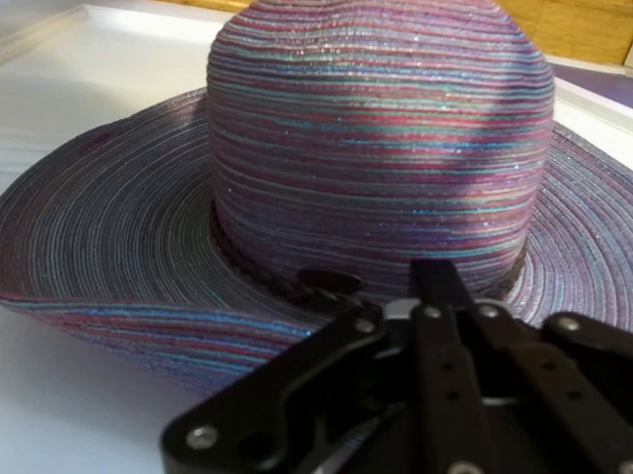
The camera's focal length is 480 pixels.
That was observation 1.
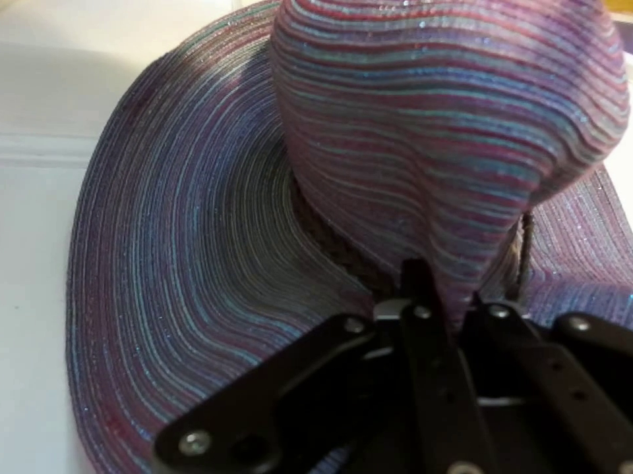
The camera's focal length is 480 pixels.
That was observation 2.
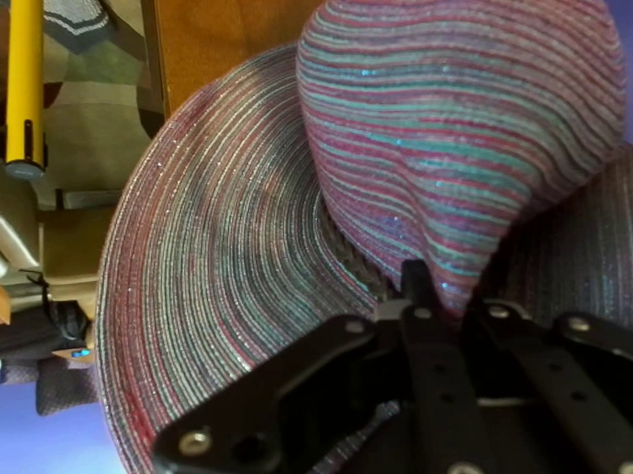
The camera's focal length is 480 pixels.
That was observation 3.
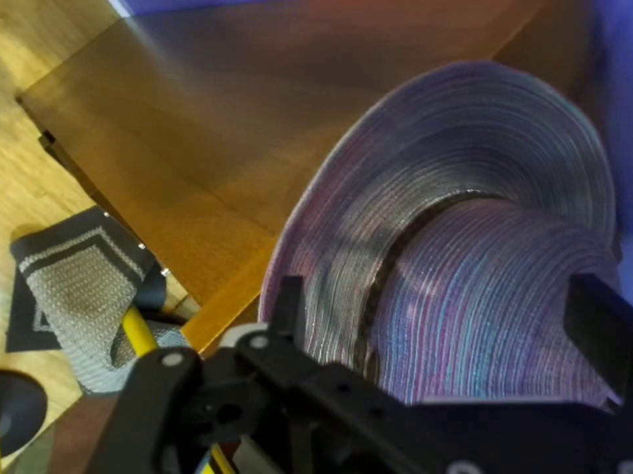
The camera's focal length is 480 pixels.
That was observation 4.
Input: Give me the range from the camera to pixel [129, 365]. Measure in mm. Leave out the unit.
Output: 1604
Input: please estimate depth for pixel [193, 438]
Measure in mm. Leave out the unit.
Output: 113
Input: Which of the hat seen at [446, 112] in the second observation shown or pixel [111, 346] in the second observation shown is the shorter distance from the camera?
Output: hat seen at [446, 112] in the second observation shown
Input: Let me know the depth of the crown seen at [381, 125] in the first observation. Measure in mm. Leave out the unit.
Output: 175
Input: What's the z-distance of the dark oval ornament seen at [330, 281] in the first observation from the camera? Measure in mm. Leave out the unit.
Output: 200
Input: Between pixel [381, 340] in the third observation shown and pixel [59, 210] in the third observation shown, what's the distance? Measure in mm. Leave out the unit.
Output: 3088
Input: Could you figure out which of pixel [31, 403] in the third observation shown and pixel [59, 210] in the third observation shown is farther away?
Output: pixel [31, 403] in the third observation shown
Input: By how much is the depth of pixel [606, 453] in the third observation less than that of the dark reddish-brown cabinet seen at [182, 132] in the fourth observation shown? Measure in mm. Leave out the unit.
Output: 487
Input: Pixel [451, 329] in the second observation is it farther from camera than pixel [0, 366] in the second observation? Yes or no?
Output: no
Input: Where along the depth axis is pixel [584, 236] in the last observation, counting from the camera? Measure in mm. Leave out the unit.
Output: 301
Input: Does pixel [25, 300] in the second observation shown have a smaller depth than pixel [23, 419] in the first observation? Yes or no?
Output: no
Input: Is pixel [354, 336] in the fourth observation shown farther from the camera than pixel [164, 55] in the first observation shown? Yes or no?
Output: no
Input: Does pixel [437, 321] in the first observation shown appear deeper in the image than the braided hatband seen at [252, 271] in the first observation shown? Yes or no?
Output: no
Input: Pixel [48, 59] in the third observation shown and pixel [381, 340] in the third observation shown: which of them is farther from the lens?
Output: pixel [48, 59] in the third observation shown
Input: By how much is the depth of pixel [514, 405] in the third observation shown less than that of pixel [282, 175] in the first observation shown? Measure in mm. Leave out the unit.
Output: 98
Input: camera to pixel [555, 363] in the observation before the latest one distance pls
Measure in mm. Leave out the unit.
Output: 95
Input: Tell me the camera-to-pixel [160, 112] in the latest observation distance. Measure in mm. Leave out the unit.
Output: 650
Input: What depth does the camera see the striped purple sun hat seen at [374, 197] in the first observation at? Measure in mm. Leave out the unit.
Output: 183
